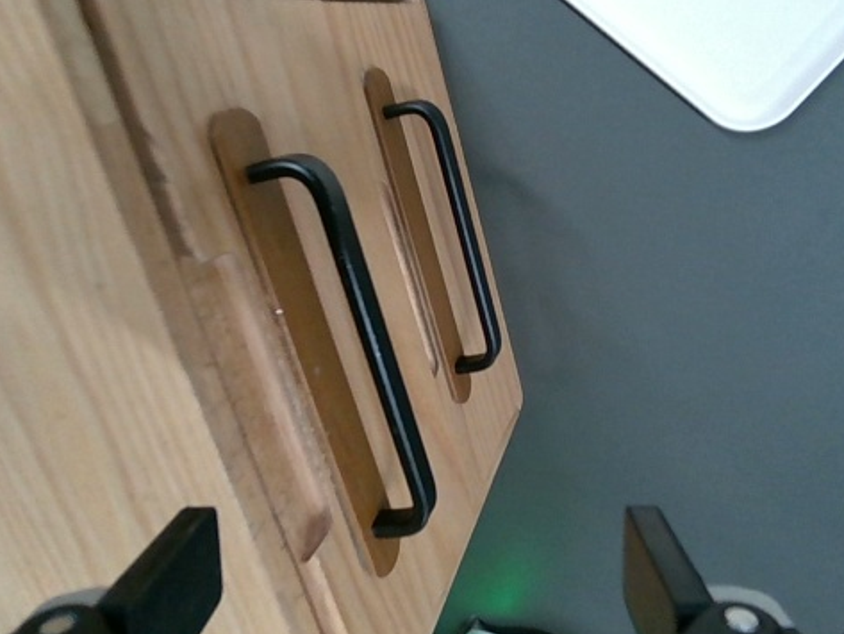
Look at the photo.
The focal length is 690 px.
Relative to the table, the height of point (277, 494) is 322 mm.
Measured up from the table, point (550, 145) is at 0 mm.
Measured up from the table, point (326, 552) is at 314 mm.
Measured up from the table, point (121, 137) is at 330 mm.
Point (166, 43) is 298 mm above the table.
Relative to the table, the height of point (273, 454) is 316 mm.
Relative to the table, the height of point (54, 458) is 342 mm.
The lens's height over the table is 499 mm.
